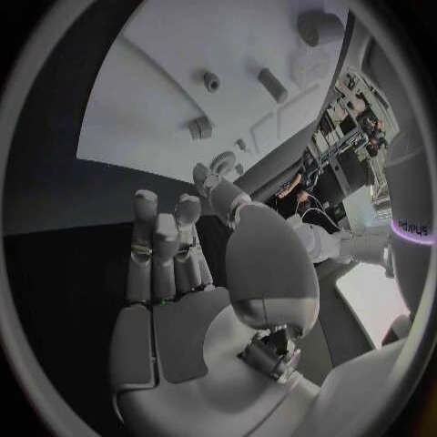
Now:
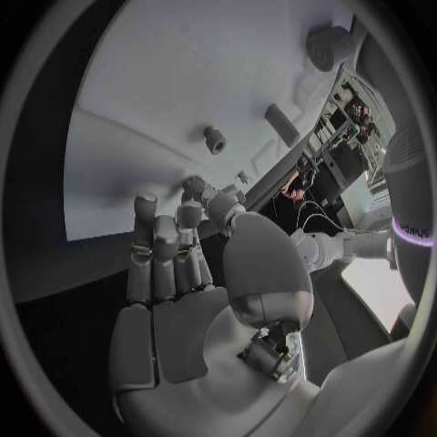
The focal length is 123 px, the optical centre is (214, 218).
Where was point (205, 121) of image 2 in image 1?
[204, 66]
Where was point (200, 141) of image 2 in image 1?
[200, 83]
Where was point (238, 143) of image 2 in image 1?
[235, 100]
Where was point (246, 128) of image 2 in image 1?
[242, 86]
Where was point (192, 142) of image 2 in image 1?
[194, 83]
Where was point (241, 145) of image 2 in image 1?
[238, 104]
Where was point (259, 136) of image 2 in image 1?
[256, 101]
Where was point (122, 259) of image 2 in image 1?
[119, 209]
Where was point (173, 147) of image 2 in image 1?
[178, 82]
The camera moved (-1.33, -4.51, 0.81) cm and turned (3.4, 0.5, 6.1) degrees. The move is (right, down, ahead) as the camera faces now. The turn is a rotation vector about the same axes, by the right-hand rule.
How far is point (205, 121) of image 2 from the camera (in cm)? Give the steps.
Match in image 1: (204, 66)
Lens distortion: too large to triangulate
Depth by eye ≈ 7.1 cm
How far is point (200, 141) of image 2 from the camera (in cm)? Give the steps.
Match in image 1: (200, 83)
Lens distortion: too large to triangulate
Depth by eye ≈ 8.4 cm
